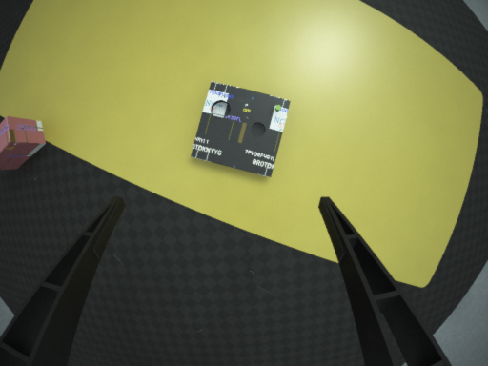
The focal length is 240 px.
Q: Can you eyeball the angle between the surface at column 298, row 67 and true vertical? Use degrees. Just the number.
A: 90
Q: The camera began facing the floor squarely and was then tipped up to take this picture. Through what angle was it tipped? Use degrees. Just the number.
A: 5
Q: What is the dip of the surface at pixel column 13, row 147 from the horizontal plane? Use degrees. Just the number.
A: 90
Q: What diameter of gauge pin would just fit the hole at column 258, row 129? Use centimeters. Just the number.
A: 1.2
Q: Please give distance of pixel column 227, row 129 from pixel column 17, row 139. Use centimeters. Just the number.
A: 21.4
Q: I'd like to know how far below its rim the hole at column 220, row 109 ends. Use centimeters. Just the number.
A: 0.7
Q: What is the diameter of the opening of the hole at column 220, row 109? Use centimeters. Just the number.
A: 1.6
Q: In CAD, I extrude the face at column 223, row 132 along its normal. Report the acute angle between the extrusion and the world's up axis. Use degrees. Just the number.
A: 0
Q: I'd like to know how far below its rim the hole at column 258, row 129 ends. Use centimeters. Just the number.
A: 0.4
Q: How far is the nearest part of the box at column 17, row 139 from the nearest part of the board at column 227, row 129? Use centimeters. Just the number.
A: 18.1
